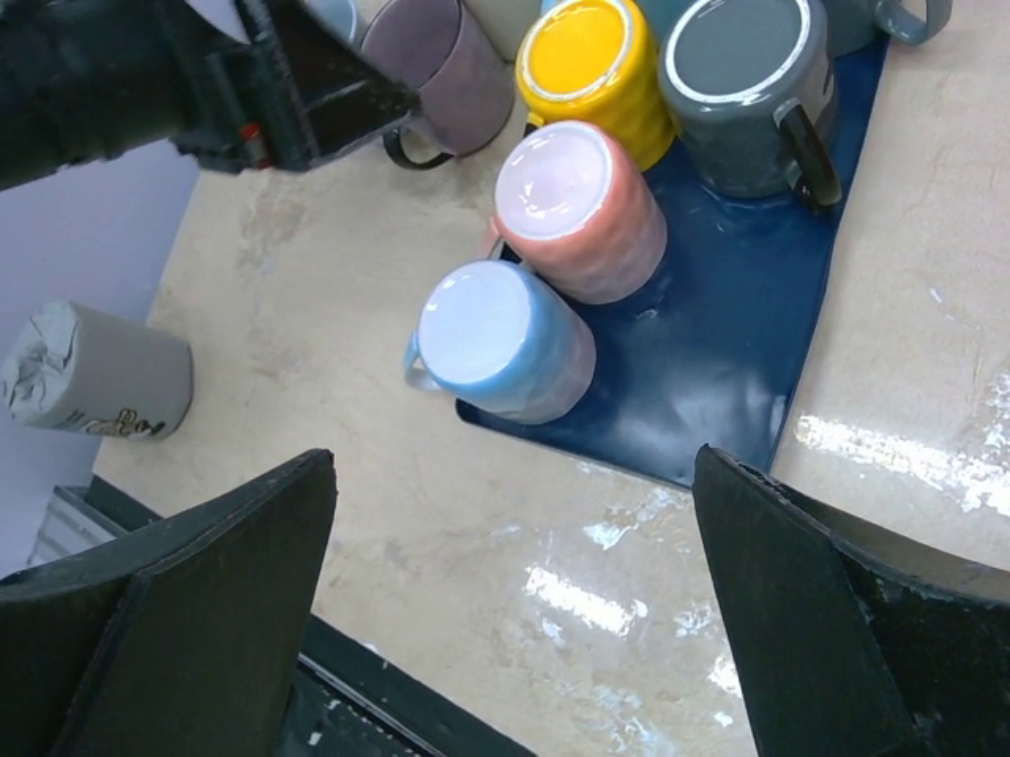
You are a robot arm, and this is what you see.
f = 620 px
Question: In a left-right mirrored copy of the photo, which side of the dark grey mug at pixel [745, 63] is the light blue mug at pixel [499, 343] on, left or right?
Answer: Right

Question: If the robot visits the dark grey mug at pixel [745, 63] first and then the yellow mug at pixel [587, 55], which way does it travel between them, left or right?
Answer: Left

Question: Within the frame, could more equal-width items be lined up side by side to the right of the dark blue tray at pixel [703, 350] than to its left?
Answer: No

